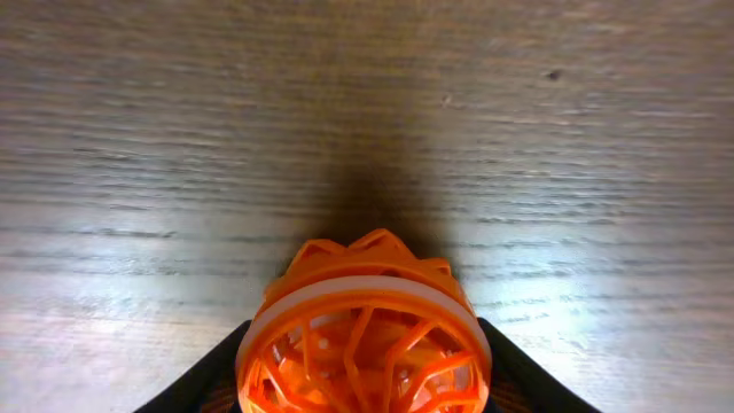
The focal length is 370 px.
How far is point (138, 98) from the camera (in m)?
0.08
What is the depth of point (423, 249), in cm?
9.4
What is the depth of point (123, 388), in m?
0.12
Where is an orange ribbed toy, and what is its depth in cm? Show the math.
Position in the image: (365, 343)
Edges: (252, 321), (476, 321)
Apparent span = 476 - 252 = 224 px
True span ~ 4.6 cm
Depth = focal length * true span / apparent span = 370 * 4.6 / 224 = 7.6 cm
